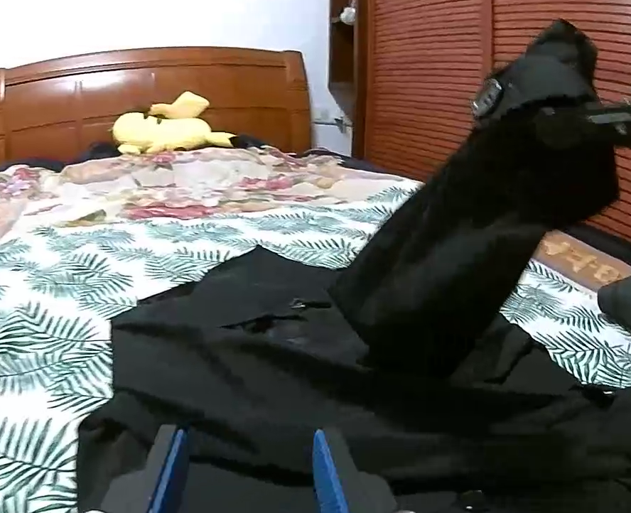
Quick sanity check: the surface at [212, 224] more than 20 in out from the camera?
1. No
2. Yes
2. Yes
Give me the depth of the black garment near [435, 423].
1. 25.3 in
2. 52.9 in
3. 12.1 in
3. 12.1 in
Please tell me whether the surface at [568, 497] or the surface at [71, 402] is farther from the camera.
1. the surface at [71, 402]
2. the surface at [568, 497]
1. the surface at [71, 402]
